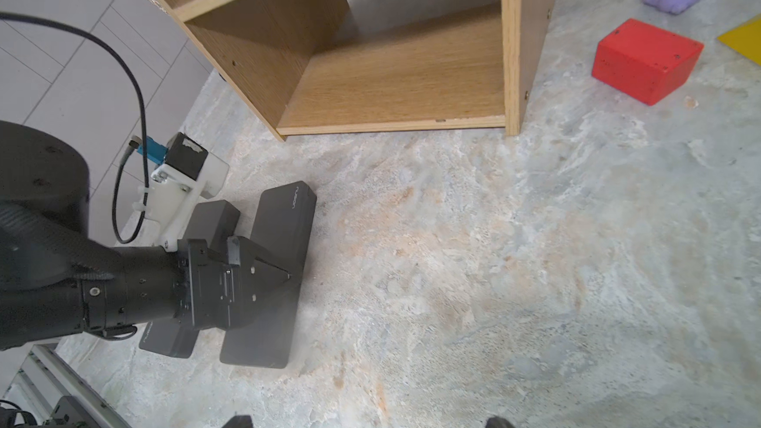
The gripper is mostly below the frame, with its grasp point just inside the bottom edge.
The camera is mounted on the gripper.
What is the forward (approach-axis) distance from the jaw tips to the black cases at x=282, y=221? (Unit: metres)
Roughly 0.261 metres.
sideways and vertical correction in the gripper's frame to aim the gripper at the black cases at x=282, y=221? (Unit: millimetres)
It's 108 millimetres to the left and 30 millimetres down in the gripper's frame.
